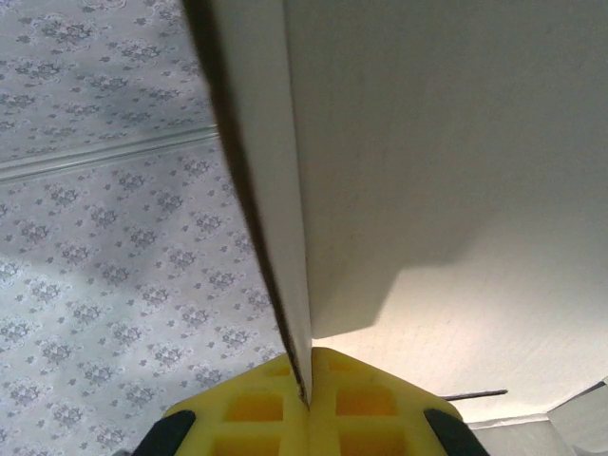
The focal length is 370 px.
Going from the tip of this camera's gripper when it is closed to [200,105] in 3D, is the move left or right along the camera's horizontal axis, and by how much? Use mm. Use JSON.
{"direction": "left", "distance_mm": 191}

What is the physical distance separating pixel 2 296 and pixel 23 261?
0.238 feet

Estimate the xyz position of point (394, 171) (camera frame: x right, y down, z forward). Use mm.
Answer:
(18, -12, 75)

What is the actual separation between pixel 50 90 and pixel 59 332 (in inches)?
17.22

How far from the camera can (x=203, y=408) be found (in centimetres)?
6.5

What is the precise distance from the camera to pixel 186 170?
0.750m

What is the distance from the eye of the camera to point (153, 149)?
74.4cm

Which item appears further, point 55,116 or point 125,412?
point 125,412

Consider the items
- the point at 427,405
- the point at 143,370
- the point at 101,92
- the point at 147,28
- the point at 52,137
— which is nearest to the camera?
the point at 427,405

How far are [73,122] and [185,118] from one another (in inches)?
7.32

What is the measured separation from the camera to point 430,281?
10.5 centimetres

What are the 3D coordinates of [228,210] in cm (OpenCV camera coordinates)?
(-15.5, -3.6, 74.9)

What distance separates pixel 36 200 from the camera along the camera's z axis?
715mm

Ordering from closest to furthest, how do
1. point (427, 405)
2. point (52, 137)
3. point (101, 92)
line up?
point (427, 405) → point (101, 92) → point (52, 137)

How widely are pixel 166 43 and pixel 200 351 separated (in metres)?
0.531

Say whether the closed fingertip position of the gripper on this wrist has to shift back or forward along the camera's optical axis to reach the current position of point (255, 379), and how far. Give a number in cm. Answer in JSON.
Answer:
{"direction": "back", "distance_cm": 1.8}

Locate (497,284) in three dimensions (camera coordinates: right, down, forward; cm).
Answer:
(5.7, 1.7, 10.9)

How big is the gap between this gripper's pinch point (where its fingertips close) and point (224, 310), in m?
0.662

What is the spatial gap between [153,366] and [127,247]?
0.763ft

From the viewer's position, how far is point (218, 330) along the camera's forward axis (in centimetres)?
71.8

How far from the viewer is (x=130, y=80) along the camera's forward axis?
54.4 centimetres

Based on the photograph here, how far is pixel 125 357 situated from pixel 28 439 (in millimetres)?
210

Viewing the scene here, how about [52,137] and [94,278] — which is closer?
[52,137]

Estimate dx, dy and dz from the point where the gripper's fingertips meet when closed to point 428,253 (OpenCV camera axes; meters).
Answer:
(0.031, -0.029, 0.002)

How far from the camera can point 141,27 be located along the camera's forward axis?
0.445 metres

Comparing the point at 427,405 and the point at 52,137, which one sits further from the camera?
the point at 52,137

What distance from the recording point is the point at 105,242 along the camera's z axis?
0.718 m
